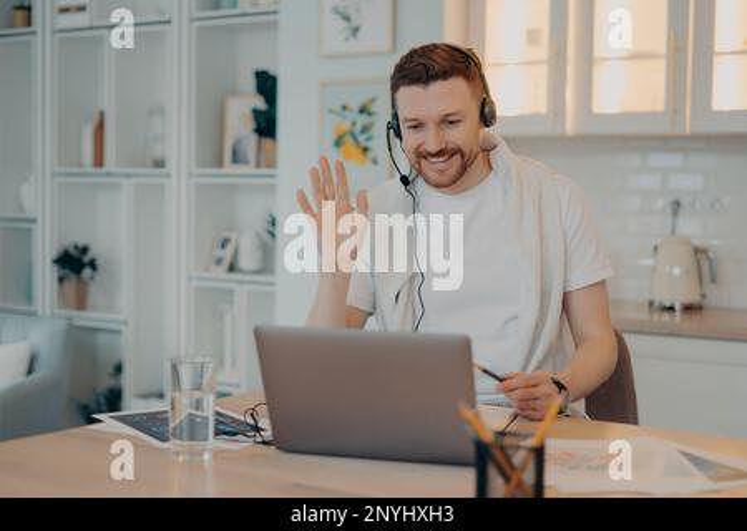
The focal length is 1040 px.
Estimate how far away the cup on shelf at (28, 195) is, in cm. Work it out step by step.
Opposite edges: (30, 175), (30, 216)
Actual size ~ 18.5 cm
Size in pixels = 216 - 175 = 41 px
Depth = focal length * actual size / size in pixels = 1040 * 18.5 / 41 = 469.3 cm
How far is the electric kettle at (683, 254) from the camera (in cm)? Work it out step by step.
Opposite edges: (679, 199), (669, 310)
Actual size ~ 35.9 cm
Size in pixels = sqrt((679 - 669)**2 + (310 - 199)**2) = 111 px
Depth = focal length * actual size / size in pixels = 1040 * 35.9 / 111 = 336.4 cm
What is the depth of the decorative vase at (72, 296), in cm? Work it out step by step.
Opposite edges: (74, 278), (74, 310)
Actual size ~ 14.2 cm
Size in pixels = 310 - 278 = 32 px
Depth = focal length * actual size / size in pixels = 1040 * 14.2 / 32 = 461.5 cm
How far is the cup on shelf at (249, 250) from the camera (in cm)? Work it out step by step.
Opposite edges: (249, 231), (249, 273)
Actual size ~ 17.0 cm
Size in pixels = 273 - 231 = 42 px
Depth = focal length * actual size / size in pixels = 1040 * 17.0 / 42 = 421.0 cm
